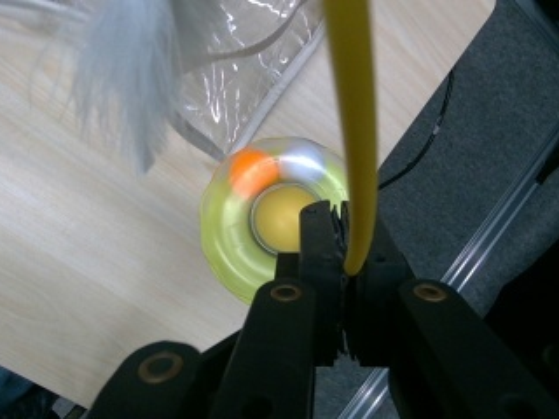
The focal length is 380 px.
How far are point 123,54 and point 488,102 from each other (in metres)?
1.100

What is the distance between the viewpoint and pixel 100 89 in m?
0.346

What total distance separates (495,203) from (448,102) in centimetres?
35.2

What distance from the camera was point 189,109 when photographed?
359mm

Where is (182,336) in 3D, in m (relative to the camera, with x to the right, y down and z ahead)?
(-0.095, 0.125, 0.382)

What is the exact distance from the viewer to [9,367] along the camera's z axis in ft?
1.181

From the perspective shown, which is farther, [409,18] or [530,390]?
[409,18]

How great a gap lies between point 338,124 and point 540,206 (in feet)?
3.644

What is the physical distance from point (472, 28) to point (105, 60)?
374 mm

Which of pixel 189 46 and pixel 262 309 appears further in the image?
pixel 189 46

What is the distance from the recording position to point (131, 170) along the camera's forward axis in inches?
14.08

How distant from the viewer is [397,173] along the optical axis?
1.087 metres

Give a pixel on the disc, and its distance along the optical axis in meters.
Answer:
(233,240), 0.163 meters

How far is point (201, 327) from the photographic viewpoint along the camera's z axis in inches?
15.10

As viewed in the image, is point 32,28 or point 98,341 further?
point 98,341

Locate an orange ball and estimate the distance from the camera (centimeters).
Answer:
(252, 171), 16.5 centimeters

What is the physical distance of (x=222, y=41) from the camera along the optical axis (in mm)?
357

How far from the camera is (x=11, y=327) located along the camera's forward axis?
14.03 inches

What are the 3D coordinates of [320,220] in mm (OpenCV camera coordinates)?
(12, 3, 109)
